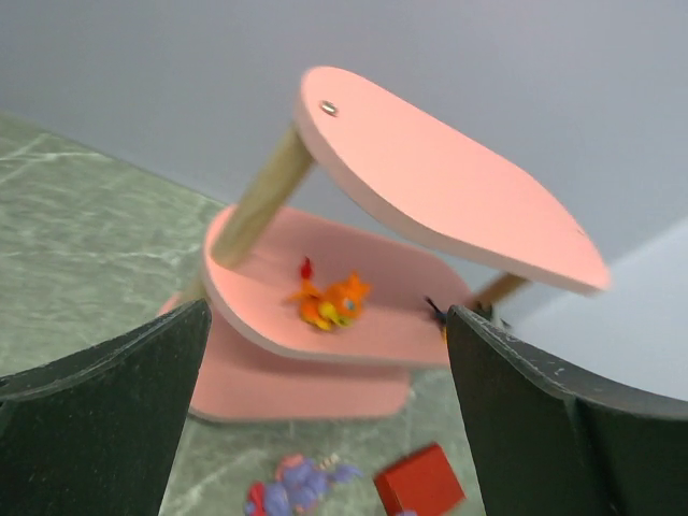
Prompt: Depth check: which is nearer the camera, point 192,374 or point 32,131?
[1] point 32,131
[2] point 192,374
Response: [2]

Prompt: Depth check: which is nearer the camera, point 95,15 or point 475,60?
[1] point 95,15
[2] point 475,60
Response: [1]

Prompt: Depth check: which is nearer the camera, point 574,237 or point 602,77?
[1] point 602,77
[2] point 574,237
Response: [2]

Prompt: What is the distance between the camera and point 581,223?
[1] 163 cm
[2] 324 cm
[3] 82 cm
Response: [3]

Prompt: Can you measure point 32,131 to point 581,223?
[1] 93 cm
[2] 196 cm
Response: [1]

